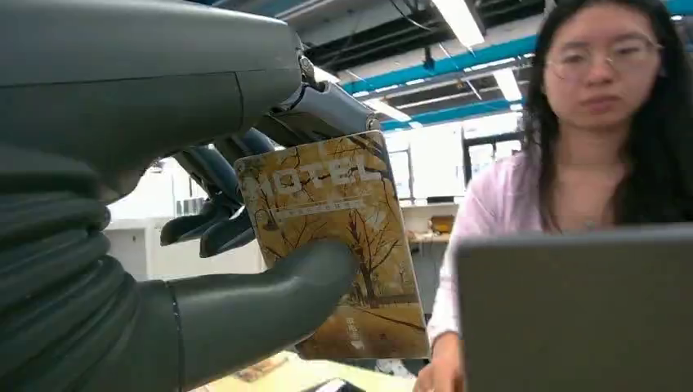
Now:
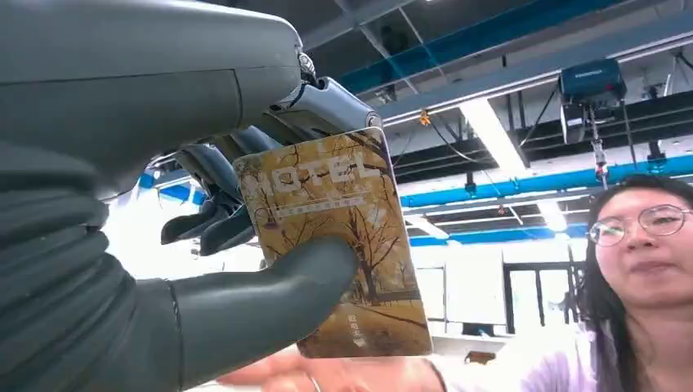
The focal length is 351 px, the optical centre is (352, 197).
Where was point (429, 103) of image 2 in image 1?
out of view
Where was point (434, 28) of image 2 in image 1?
out of view
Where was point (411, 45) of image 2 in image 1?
out of view
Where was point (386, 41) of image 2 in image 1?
out of view
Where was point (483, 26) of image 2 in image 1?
out of view
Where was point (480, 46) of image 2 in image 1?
out of view
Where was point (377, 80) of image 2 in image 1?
out of view
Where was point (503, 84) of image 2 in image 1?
out of view
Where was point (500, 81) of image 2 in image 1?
out of view
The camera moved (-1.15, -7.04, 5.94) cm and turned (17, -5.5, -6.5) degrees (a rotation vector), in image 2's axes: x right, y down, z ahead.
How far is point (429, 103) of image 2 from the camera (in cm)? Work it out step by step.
Same point in image 1: out of view, so can't triangulate
Estimated depth ≈ 254.9 cm
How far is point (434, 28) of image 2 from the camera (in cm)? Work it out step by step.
Same point in image 1: out of view, so can't triangulate
Estimated depth ≈ 243.4 cm
